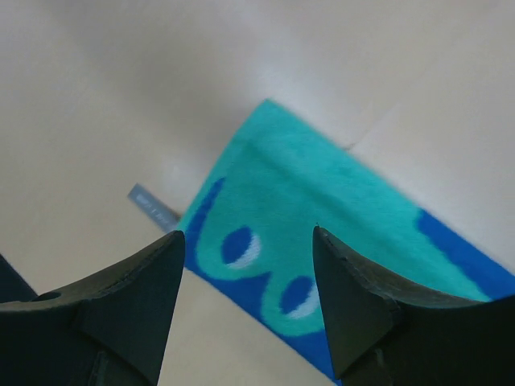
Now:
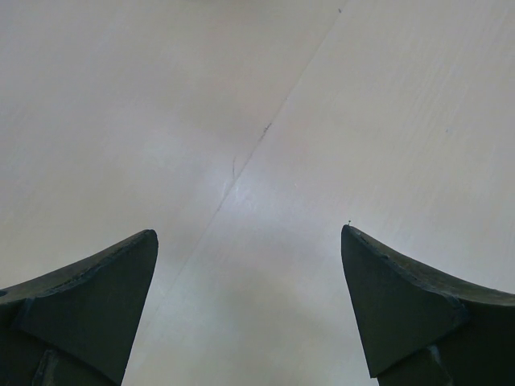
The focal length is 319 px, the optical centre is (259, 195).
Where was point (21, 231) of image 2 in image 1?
[43, 201]
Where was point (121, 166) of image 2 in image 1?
[156, 155]
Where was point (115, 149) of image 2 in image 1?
[150, 131]
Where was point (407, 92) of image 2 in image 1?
out of view
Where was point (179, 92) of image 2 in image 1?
[240, 68]
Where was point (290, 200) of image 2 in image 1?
hidden
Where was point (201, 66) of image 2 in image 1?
[277, 35]
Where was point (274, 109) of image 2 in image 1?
[361, 126]
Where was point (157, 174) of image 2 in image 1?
[195, 176]
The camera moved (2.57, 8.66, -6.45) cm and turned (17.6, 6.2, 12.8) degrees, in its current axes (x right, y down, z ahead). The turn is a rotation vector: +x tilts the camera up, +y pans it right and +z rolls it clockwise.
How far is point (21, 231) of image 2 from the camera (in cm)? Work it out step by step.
Match in image 1: (43, 201)
Lens distortion: small
Corrected for the turn = (43, 201) rotated by (-17.6, -6.2, -12.8) degrees = (-13, 370)
Shift in y = 370 - 231 = 139 px
Pixels from centre = 370 - 195 = 175 px
Depth = (focal length · move down - pixels from centre · move ahead) / shift = (319 · 8.66 - 175 · (-6.45)) / 139 = (2762.54 - (-1128.75)) / 139 = 3891.29 / 139 = 28.0 cm
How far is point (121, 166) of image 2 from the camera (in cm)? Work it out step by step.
Match in image 1: (156, 155)
Lens distortion: small
Corrected for the turn = (156, 155) rotated by (-17.6, -6.2, -12.8) degrees = (118, 283)
Shift in y = 283 - 166 = 117 px
Pixels from centre = 283 - 195 = 88 px
Depth = (focal length · move down - pixels from centre · move ahead) / shift = (319 · 8.66 - 88 · (-6.45)) / 117 = (2762.54 - (-567.6)) / 117 = 3330.14 / 117 = 28.5 cm
